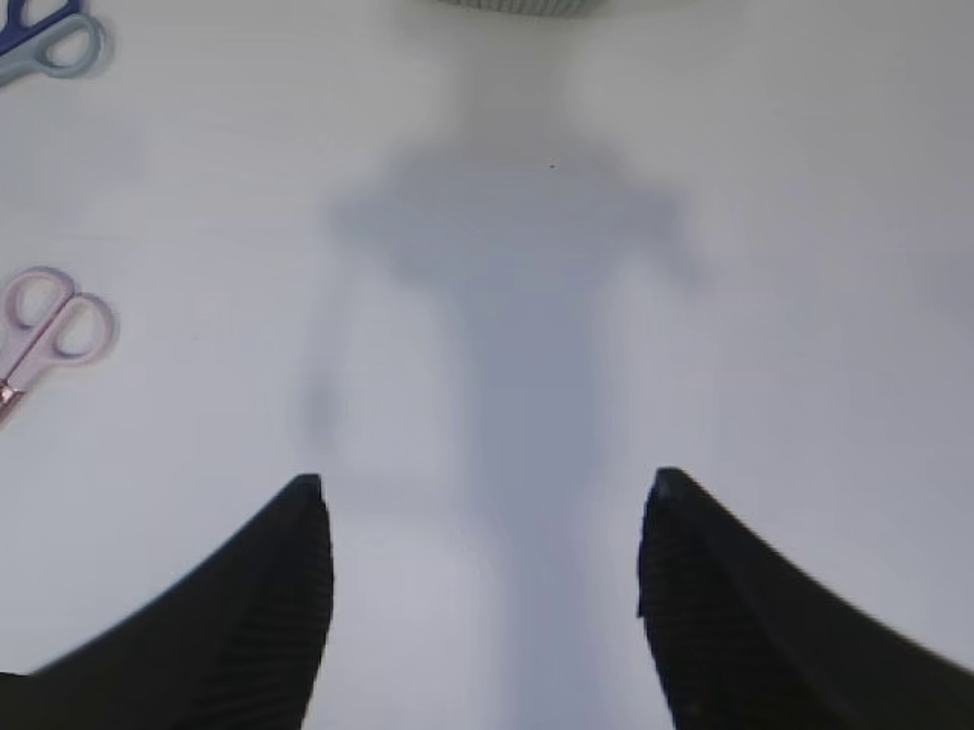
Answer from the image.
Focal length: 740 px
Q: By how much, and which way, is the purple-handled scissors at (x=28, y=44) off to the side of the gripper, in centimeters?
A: 21.0 cm left
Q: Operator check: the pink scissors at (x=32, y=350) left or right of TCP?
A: left
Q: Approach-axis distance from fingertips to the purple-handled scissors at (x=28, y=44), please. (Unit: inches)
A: 11.3 in
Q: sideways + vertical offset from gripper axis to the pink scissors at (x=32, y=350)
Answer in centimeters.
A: 20.7 cm left; 7.9 cm down
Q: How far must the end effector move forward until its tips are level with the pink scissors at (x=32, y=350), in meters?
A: 0.225 m
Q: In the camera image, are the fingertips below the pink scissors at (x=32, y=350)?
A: yes
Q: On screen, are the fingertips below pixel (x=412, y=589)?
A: no
